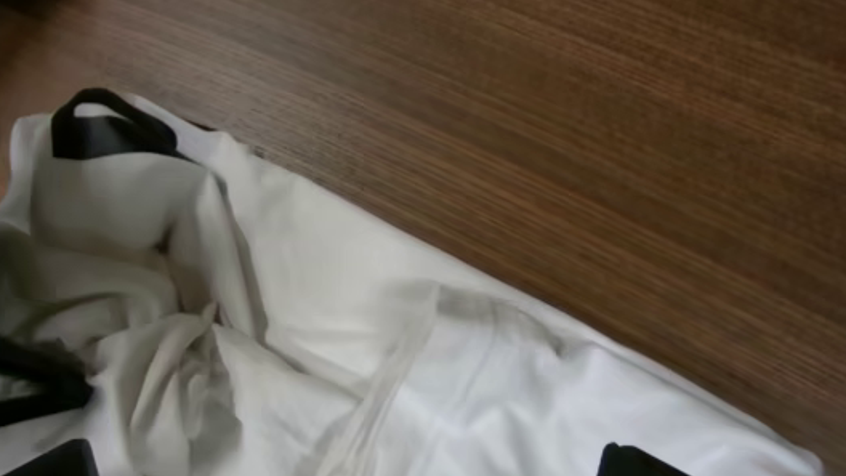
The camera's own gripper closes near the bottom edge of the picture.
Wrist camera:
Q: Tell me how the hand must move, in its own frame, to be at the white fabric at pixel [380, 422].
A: 0.9 centimeters to the right / 8.5 centimeters down / 11.3 centimeters forward
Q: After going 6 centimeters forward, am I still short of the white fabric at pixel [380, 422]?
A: Yes
